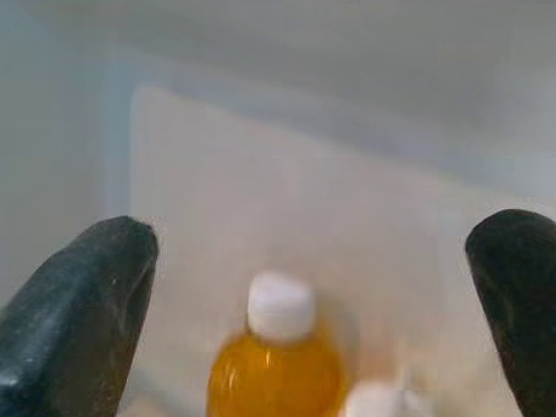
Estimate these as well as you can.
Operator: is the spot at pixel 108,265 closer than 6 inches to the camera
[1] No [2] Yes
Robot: [2]
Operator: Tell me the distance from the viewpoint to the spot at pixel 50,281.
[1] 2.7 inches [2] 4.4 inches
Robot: [1]
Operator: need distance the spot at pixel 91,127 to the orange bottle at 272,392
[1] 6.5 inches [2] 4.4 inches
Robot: [1]
